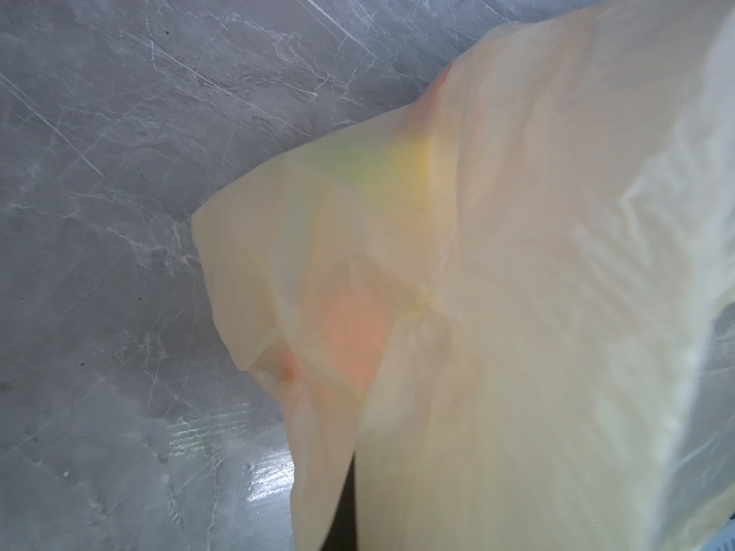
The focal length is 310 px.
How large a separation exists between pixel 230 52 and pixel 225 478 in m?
0.307

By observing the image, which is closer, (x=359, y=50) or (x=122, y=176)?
(x=122, y=176)

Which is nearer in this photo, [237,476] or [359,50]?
[237,476]

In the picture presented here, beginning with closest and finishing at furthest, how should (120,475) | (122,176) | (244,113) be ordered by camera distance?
(120,475) → (122,176) → (244,113)

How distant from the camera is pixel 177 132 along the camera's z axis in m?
0.241

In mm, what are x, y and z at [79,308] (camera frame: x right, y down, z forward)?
(-194, 21, 215)

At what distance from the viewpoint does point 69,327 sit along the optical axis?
8.38 inches

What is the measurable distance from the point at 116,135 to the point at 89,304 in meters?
0.116

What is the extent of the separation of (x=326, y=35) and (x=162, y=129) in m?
0.158

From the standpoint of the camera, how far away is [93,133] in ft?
0.751

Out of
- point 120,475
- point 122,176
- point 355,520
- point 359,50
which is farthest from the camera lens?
point 359,50

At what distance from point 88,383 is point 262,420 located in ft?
0.376

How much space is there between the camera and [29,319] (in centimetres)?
20.9

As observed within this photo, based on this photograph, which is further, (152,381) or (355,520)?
(152,381)

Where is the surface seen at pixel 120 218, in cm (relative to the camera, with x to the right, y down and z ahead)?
(-17.7, -3.8, 22.6)

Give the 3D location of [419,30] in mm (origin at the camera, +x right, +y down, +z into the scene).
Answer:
(51, -225, 297)

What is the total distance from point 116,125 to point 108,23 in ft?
0.256

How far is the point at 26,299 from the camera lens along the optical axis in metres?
0.210

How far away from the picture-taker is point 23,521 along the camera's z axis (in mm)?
197

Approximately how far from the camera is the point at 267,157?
0.827 ft

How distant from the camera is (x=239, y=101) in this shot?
25.3 centimetres

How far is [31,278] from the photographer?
0.212 metres

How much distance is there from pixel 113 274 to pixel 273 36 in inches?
8.64
